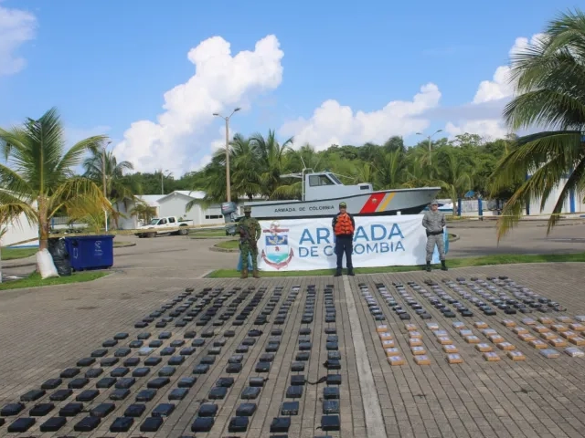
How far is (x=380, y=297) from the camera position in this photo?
408 inches

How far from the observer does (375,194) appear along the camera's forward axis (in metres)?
23.6

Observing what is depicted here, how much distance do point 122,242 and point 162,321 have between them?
2881 centimetres

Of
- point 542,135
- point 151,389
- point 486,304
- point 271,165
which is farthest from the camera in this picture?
point 271,165

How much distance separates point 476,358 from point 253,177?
2734cm

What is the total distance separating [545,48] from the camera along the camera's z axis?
13.5 metres

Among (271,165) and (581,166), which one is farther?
(271,165)

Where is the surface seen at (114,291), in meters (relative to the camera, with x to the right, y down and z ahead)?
(-3.77, 1.54, 12.41)

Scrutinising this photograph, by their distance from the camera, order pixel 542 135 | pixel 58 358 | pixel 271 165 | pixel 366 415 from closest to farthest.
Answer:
pixel 366 415 → pixel 58 358 → pixel 542 135 → pixel 271 165

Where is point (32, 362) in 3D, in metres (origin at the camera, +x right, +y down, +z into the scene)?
(-3.09, 1.72, 7.01)

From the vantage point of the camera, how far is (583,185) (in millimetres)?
12981

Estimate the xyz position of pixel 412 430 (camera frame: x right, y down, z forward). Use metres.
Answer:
(0.94, 1.65, 4.46)

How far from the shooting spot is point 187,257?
73.1ft

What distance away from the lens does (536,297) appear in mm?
9497

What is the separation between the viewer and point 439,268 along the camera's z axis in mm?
13225

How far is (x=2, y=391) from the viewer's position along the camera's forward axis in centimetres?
590

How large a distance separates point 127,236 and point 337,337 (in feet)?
143

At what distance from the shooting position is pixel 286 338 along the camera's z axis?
25.3 feet

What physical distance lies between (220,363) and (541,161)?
34.8ft

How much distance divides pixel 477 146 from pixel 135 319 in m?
70.6

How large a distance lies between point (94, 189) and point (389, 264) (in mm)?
7597

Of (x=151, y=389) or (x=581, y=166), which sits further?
(x=581, y=166)

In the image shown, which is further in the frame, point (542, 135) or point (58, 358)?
point (542, 135)
